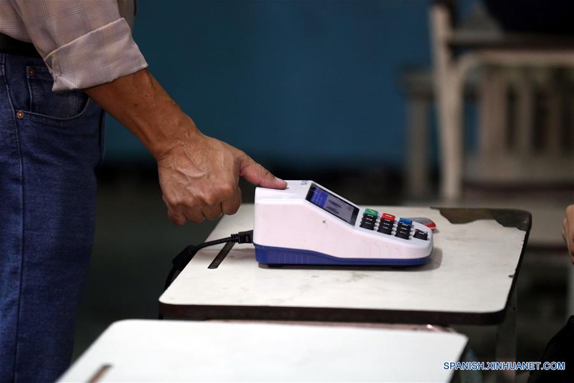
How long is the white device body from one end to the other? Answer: approximately 0.24 m
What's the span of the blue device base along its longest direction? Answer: approximately 0.23 m
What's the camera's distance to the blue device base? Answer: approximately 1.67 m
